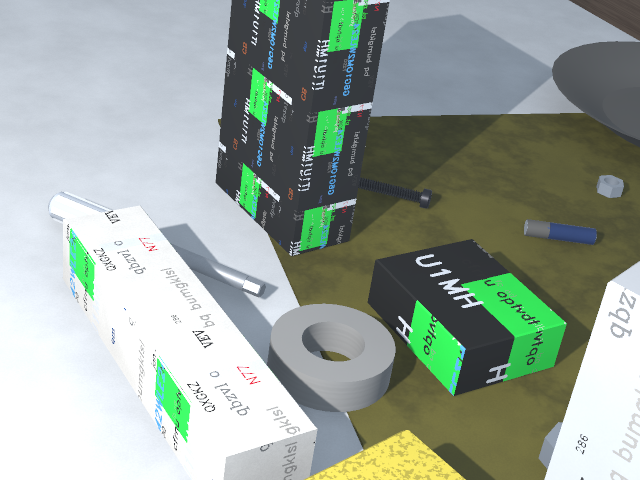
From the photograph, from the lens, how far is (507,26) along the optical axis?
3.361 feet

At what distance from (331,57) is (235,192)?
13.5cm

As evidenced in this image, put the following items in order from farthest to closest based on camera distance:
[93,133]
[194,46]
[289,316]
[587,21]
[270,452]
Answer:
[587,21], [194,46], [93,133], [289,316], [270,452]

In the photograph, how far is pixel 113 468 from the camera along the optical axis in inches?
19.73

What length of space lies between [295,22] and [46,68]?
0.298 m

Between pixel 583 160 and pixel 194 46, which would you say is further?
pixel 194 46

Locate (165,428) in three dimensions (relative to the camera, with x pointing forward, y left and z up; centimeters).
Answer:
(51.7, 7.1, -8.6)

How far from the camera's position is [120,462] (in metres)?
0.505

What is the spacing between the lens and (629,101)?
2.955ft

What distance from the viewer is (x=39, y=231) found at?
65.1 centimetres

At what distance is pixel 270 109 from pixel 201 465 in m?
0.232

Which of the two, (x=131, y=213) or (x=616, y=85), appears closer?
(x=131, y=213)

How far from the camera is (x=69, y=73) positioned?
2.720 feet

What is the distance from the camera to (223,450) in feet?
1.520

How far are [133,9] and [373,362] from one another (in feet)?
1.647

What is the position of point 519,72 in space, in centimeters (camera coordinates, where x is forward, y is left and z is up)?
(93.8, -16.6, 13.9)

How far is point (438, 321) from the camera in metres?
0.570
